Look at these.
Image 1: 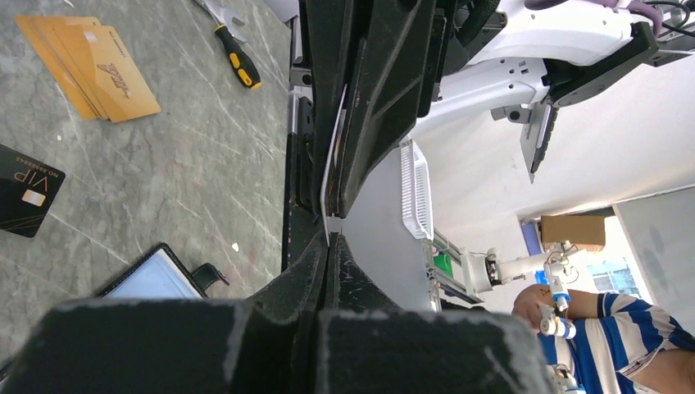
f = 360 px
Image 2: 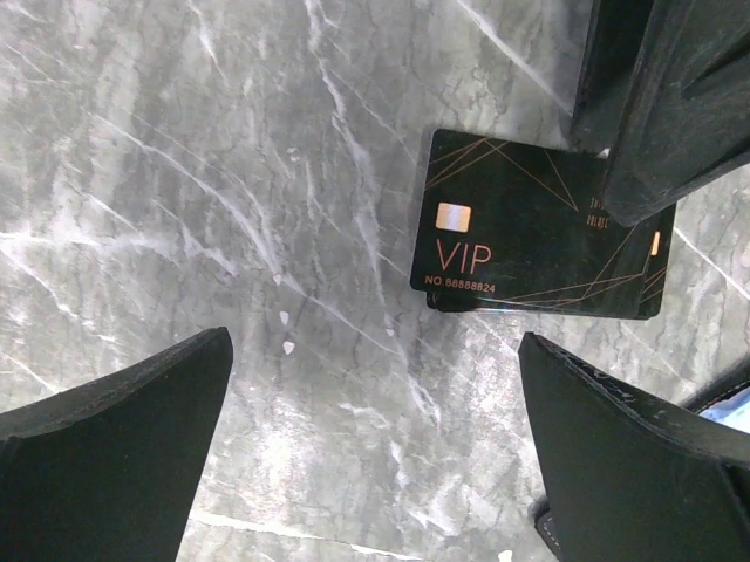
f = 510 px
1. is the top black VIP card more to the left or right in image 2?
right
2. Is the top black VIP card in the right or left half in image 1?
left
